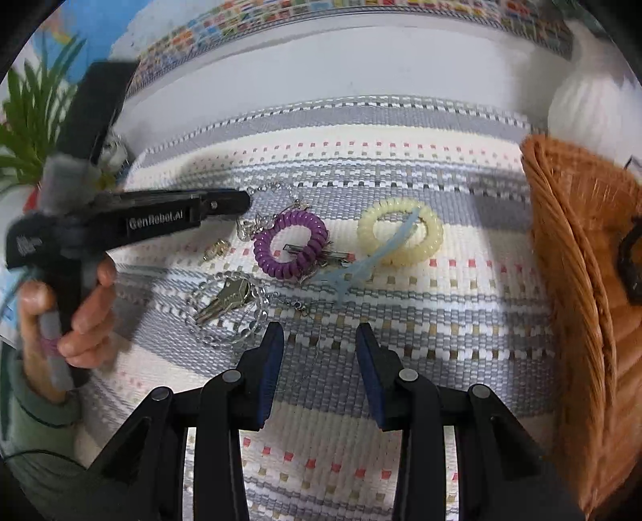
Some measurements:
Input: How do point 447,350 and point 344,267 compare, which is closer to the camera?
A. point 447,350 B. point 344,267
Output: A. point 447,350
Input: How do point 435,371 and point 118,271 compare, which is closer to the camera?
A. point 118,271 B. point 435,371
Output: B. point 435,371
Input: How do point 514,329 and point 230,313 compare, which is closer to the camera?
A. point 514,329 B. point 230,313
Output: A. point 514,329
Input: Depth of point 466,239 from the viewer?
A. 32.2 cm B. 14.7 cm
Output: B. 14.7 cm
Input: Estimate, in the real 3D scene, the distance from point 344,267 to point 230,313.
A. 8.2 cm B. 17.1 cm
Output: A. 8.2 cm
